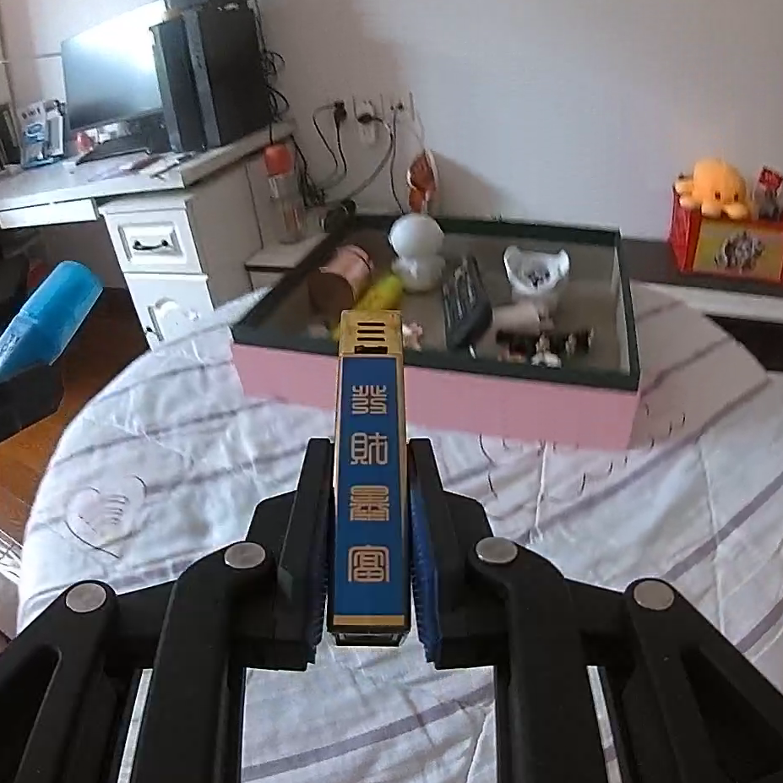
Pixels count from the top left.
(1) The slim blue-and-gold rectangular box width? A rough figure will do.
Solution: 14 millimetres
